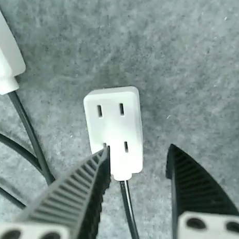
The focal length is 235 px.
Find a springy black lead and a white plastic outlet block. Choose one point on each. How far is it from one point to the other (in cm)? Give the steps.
Springy black lead: pixel (127, 211), depth: about 17.9 cm
White plastic outlet block: pixel (112, 120), depth: about 14.3 cm
Gap in the image plane: about 7.0 cm
Depth gap = 17.9 - 14.3 = 3.6 cm
Distance = sqrt(gap in the image plane^2 + depth gap^2) = sqrt(7.0^2 + 3.6^2) = 7.9 cm
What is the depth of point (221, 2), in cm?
12.2
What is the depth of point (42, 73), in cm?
15.0
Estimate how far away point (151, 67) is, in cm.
13.9
